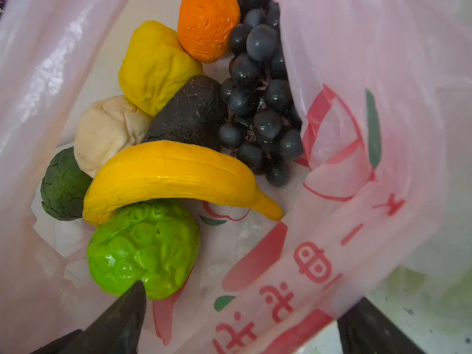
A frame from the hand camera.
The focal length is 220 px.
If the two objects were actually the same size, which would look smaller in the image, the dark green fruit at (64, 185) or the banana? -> the dark green fruit
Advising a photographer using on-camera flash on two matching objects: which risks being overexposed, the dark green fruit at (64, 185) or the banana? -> the banana
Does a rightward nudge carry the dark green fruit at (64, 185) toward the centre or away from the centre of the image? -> toward the centre
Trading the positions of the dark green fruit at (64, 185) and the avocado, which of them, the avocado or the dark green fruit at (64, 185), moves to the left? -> the avocado
